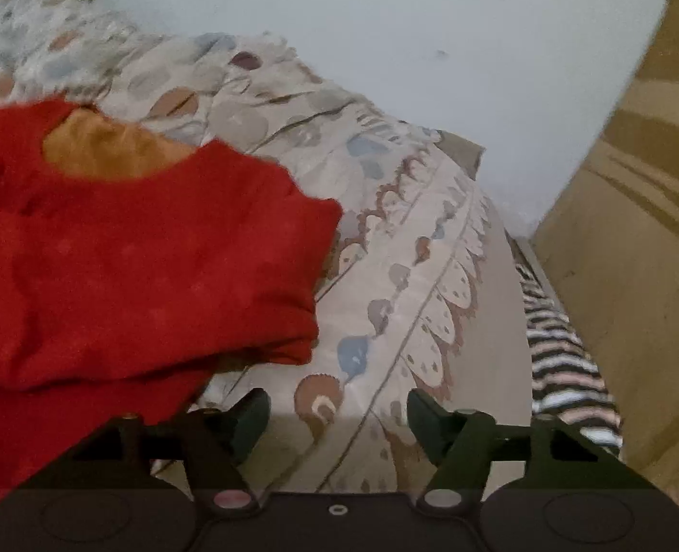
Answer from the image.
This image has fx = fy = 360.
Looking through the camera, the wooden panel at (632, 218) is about 26.3 inches away.
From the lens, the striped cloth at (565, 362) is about 14.6 inches away.
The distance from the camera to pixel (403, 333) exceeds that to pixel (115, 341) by 4.6 inches.
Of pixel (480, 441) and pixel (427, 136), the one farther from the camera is pixel (427, 136).
